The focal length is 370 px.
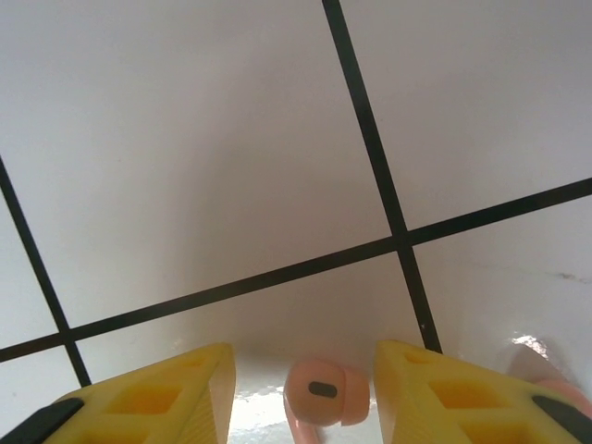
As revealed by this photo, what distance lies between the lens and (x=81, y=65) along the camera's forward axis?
0.10 metres

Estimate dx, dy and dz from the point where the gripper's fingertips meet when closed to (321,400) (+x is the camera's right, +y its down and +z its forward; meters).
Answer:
(0.005, 0.011, 0.002)

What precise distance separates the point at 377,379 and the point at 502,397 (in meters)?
0.03

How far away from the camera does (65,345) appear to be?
0.11 metres

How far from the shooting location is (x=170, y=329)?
103mm

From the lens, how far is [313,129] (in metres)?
0.09

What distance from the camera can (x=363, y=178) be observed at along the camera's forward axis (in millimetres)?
91

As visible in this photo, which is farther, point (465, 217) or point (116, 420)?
point (465, 217)

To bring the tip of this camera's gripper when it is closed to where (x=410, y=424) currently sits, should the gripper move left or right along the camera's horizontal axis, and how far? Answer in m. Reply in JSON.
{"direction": "right", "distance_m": 0.018}

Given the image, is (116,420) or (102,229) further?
(102,229)

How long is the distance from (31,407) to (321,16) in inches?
5.51

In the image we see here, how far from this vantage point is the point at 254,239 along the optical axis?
0.10m

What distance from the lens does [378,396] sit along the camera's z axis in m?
0.09

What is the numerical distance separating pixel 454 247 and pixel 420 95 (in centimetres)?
3.8

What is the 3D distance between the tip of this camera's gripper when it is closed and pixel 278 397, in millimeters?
18

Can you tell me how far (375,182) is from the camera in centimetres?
9.1

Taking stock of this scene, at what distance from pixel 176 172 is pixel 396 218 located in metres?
0.06

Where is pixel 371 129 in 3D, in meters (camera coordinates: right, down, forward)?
(0.018, -0.024, 0.089)

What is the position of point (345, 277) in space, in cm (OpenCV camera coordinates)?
(1.3, 1.3, 9.5)

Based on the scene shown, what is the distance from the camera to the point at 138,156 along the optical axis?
0.10 metres

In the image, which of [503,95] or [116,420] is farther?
[503,95]

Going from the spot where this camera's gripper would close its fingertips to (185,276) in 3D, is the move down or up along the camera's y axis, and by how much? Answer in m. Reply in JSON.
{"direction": "up", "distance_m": 0.021}

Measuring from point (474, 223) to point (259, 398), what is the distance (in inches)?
2.93

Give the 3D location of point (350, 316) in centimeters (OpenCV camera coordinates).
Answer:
(1.4, 2.4, 9.6)
